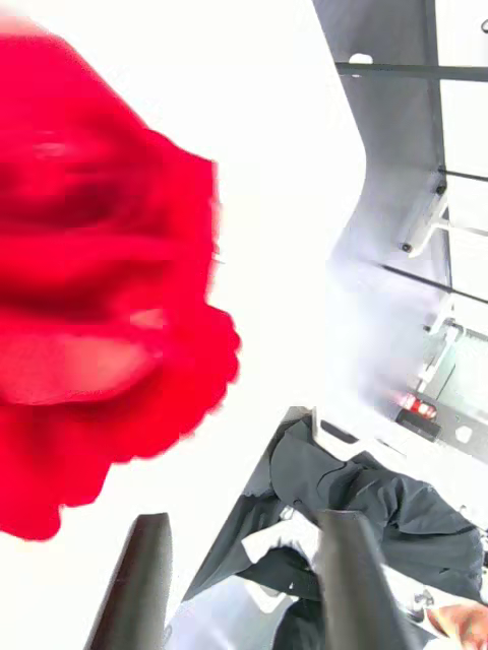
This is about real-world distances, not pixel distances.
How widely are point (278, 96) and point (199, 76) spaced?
3.00 inches

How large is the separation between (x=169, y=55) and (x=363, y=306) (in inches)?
100.45

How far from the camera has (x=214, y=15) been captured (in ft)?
0.740

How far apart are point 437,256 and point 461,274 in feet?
1.393

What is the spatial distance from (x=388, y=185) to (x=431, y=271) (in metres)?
1.492

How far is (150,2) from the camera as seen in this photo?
198mm

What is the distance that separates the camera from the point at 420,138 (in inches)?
88.49

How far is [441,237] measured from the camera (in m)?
3.210

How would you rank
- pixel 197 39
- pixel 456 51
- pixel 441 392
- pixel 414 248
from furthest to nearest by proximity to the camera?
1. pixel 441 392
2. pixel 414 248
3. pixel 456 51
4. pixel 197 39

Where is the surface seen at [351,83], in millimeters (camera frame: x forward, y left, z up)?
(1572, -447, 966)

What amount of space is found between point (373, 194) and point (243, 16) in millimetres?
2056

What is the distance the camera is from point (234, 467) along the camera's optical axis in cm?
24.4

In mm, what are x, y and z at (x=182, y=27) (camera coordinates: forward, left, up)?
(215, 31, 163)

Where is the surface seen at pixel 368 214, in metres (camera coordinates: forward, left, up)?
(2.157, -0.702, 0.605)

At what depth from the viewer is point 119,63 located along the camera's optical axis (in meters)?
0.199

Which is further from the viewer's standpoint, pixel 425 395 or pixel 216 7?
pixel 425 395

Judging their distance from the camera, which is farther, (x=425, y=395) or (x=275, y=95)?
(x=425, y=395)

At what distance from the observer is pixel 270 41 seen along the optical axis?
0.862 feet

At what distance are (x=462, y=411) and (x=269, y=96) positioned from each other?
526.8cm

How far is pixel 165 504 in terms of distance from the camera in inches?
10.02

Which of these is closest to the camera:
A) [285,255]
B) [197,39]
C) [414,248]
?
[197,39]

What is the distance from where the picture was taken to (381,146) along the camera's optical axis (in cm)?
196.6

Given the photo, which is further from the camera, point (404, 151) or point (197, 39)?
point (404, 151)
